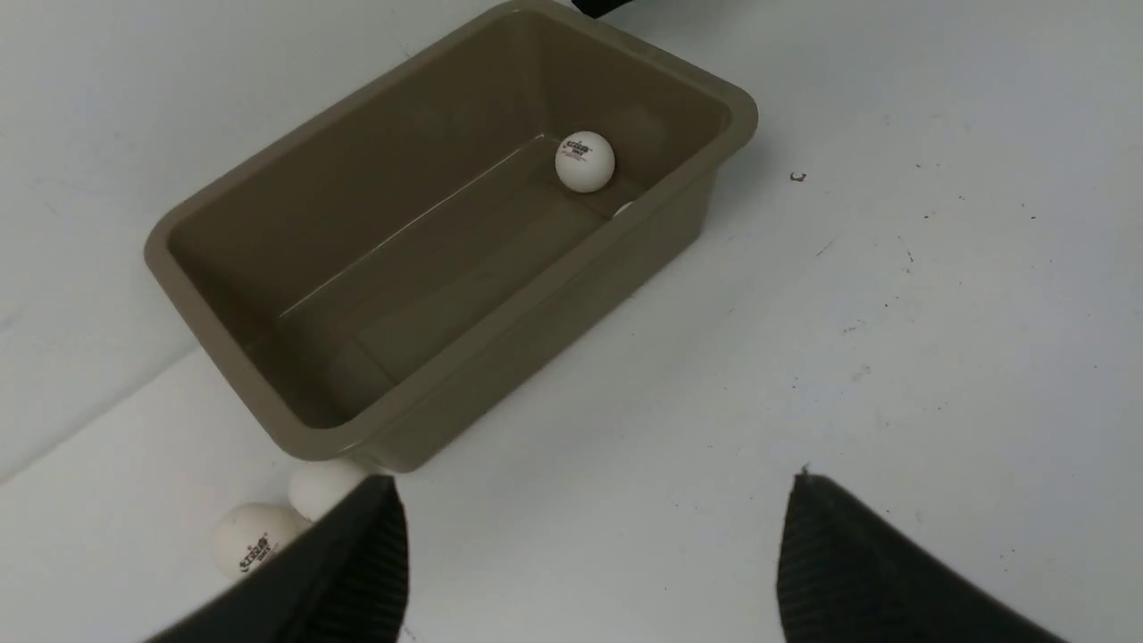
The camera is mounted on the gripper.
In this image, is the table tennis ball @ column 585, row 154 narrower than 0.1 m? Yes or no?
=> yes
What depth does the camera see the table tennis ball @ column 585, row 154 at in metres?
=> 0.542
